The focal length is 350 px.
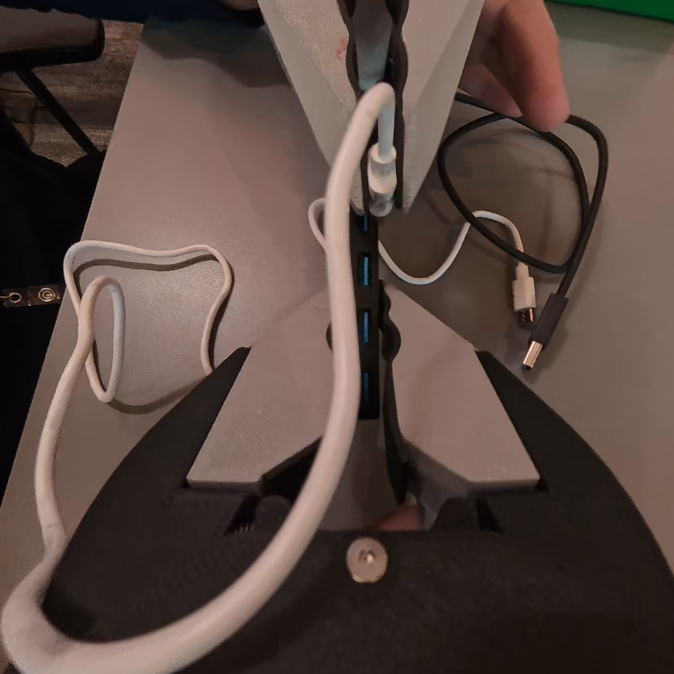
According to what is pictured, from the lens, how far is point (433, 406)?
78 millimetres

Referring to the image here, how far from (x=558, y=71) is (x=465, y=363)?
12.2 cm

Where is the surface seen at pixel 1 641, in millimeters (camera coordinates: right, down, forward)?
(-122, 111, 149)

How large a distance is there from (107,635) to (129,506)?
20 mm

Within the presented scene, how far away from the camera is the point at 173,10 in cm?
22.7

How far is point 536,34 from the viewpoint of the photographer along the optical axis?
0.118 meters

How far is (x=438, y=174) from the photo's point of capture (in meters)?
0.202

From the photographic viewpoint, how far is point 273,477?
0.067 m

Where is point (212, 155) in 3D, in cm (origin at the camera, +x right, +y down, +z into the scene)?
(-7.2, -10.8, 21.0)

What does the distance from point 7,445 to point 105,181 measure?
195 millimetres

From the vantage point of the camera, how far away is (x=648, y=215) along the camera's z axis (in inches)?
7.44

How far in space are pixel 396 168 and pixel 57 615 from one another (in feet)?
0.353

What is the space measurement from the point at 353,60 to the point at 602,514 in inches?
4.59

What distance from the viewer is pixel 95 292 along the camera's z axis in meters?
0.186

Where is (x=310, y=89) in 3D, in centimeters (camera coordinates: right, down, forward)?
(-0.7, -6.9, 9.5)

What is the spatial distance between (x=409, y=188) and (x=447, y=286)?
0.096 meters

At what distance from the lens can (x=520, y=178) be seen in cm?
19.9

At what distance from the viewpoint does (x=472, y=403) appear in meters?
0.078
